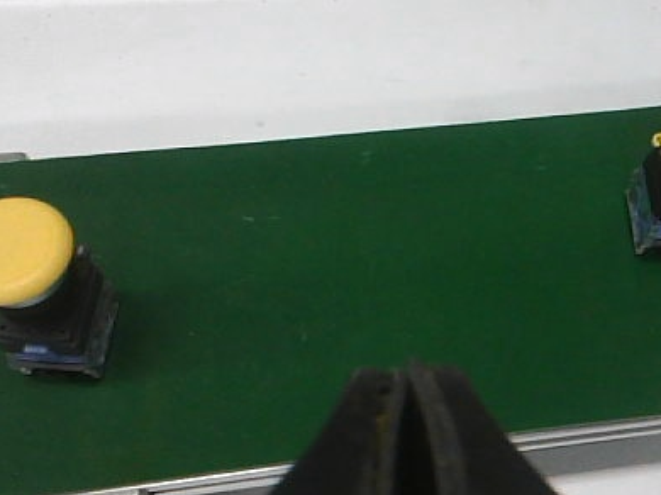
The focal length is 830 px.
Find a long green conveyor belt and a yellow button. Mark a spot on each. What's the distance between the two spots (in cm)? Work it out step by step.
Long green conveyor belt: at (273, 268), depth: about 34.3 cm
Yellow button: at (9, 248), depth: about 25.9 cm
Gap in the image plane: about 6.9 cm
Depth gap = 34.3 - 25.9 = 8.4 cm
Straight-line distance = sqrt(gap in the image plane^2 + depth gap^2) = sqrt(6.9^2 + 8.4^2) = 10.9 cm
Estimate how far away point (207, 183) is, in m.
0.361
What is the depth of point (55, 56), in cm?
47.8
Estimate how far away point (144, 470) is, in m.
0.299
